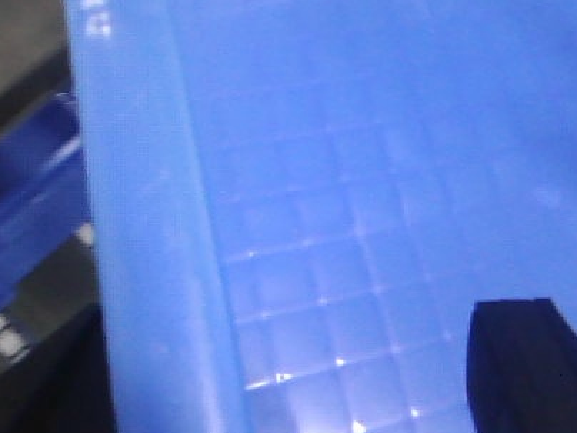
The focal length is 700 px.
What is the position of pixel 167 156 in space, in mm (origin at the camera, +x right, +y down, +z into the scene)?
(-27, -14, 159)

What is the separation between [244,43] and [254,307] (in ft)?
0.352

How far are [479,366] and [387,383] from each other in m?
0.152

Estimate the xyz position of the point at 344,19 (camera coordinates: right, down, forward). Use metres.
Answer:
(0.024, -0.083, 0.291)

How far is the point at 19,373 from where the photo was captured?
93 millimetres

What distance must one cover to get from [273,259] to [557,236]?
0.107 m

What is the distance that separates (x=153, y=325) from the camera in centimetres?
13.9

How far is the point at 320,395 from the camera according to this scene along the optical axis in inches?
9.72

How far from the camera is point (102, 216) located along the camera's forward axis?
15.5 cm

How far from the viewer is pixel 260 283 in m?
0.257

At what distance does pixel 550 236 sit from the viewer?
26.5 cm

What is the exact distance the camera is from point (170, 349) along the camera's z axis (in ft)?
0.445

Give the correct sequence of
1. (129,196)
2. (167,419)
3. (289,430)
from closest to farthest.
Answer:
(167,419) → (129,196) → (289,430)

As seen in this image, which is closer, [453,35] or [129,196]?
[129,196]

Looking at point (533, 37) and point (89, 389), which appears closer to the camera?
point (89, 389)

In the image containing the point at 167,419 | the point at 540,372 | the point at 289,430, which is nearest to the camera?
the point at 540,372

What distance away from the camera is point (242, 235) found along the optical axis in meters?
0.262

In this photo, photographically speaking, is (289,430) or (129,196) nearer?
(129,196)

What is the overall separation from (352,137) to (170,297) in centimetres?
14.0

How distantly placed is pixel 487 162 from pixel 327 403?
0.107 metres

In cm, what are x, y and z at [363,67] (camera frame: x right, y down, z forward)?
(3.1, -6.1, 28.3)

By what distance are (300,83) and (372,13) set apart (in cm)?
4.8

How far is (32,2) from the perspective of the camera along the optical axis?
0.310 m
